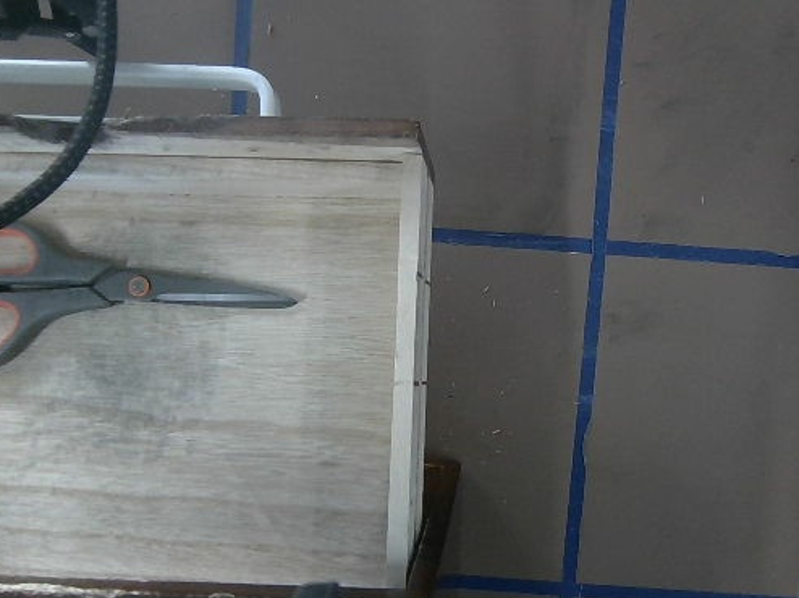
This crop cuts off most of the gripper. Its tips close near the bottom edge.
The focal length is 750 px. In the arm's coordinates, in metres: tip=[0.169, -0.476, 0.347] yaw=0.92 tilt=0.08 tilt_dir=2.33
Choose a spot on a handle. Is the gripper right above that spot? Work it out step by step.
Handle: at (33, 307)
Spot straight below the gripper: (526, 398)
Offset right in the image ≈ -0.255 m
Offset up in the image ≈ 0.067 m
Image right, in the arm's axes = (cos(yaw), sin(yaw)) = (cos(0.92), sin(0.92)) = (0.606, 0.796)
Image up, in the arm's axes = (-sin(yaw), cos(yaw)) = (-0.796, 0.606)
Move = offset right × image right + offset up × image up = -0.255 × (0.606, 0.796) + 0.067 × (-0.796, 0.606) = (-0.208, -0.162) m
Goal = tip + move = (0.169, -0.476) + (-0.208, -0.162) = (-0.039, -0.638) m
Distance to move = √((-0.208)² + (-0.162)²) = 0.264 m
Lined up (within 0.02 m)? 0.264 ≥ 0.02, so no
